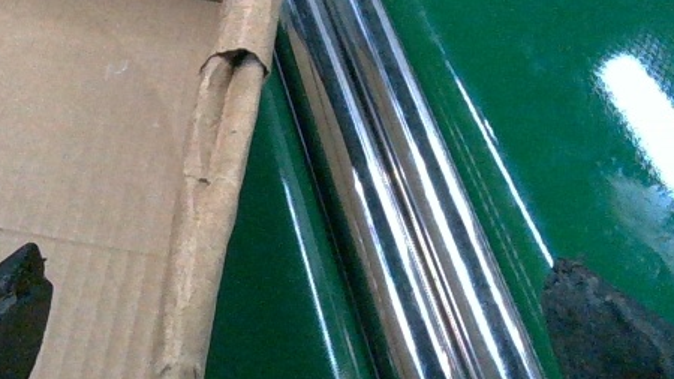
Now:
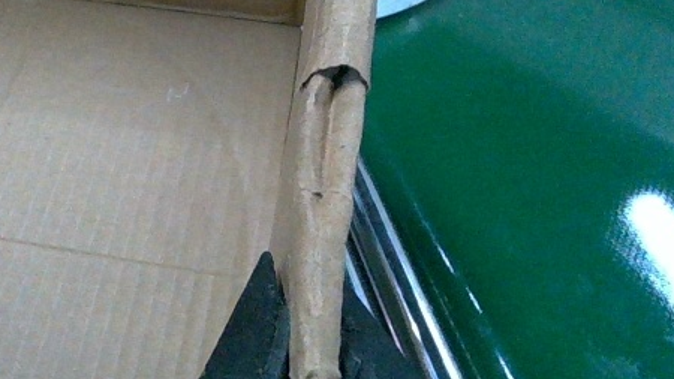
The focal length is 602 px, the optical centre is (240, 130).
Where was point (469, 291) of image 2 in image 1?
[495, 111]
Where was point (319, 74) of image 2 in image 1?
moved
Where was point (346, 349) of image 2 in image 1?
on the gripper
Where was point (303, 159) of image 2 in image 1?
moved
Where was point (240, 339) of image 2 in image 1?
on the gripper
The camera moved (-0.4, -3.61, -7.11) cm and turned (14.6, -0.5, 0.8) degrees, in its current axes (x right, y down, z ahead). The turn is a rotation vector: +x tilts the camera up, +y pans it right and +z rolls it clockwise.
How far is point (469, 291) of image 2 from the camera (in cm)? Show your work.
Match in image 1: (495, 111)
Lens distortion: small
Without the rotation = (495, 111) rotated by (-14.6, 0.5, -0.8) degrees = (508, 263)
Parallax in x = 508 - 469 = 39 px
Pixels from centre = 508 - 240 = 268 px
Depth = (focal length * move right - pixels from centre * move ahead) / parallax = (602 * (-0.4) - 268 * (-7.11)) / 39 = (-240.8 - (-1905.48)) / 39 = 1664.68 / 39 = 42.7 cm
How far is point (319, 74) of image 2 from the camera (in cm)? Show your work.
Match in image 1: it moved, so can't triangulate
Depth by eye ~ 9.4 cm
